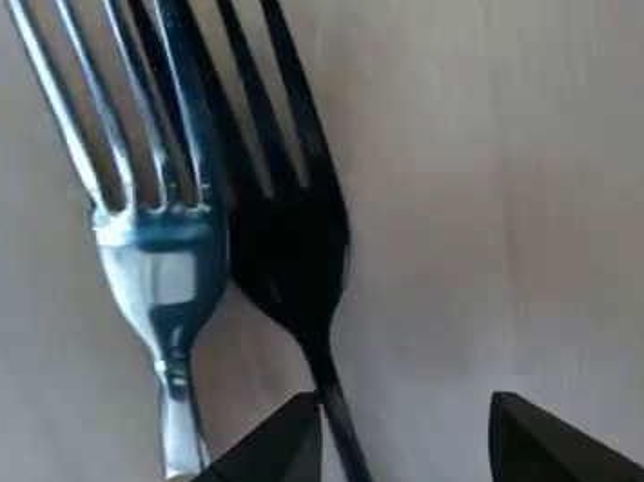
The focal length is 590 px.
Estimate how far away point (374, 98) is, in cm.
9.9
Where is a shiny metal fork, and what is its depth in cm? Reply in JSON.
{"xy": [162, 241], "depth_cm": 10.3}
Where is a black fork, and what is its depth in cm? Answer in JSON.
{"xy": [291, 223], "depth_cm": 10.6}
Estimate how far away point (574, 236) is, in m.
0.109
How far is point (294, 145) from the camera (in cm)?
10.1
